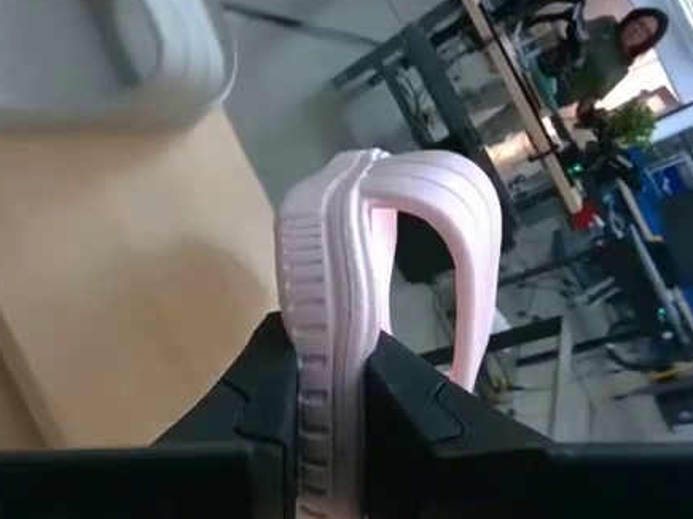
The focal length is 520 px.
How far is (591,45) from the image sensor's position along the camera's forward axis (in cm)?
284.5

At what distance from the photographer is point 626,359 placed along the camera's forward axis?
277.4cm

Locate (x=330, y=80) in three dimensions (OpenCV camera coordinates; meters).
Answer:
(-0.089, -0.949, 2.735)

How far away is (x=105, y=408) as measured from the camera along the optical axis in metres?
0.193

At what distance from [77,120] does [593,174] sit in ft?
9.600

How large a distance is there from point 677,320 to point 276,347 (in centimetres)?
299.0

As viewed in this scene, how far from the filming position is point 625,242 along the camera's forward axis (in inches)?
110.80

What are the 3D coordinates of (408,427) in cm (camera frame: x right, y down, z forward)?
(0.7, 2.0, 6.5)

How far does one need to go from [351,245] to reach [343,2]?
3639 millimetres

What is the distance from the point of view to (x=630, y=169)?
111.09 inches

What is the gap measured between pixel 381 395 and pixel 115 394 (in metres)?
0.161

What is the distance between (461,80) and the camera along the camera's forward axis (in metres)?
2.810

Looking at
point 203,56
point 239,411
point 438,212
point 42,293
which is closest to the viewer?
point 239,411

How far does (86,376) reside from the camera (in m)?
0.191

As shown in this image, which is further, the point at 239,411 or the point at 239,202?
the point at 239,202

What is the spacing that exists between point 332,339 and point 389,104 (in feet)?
11.031

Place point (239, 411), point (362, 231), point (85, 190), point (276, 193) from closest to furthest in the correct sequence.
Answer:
point (239, 411)
point (362, 231)
point (85, 190)
point (276, 193)

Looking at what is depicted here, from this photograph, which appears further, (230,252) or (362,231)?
(230,252)

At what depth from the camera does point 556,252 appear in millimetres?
3314

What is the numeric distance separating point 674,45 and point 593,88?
1543mm

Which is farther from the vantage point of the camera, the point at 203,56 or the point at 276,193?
the point at 276,193

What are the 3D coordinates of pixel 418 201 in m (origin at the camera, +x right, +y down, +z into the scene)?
(0.015, -0.013, 0.114)

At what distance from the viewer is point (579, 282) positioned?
3.780 metres
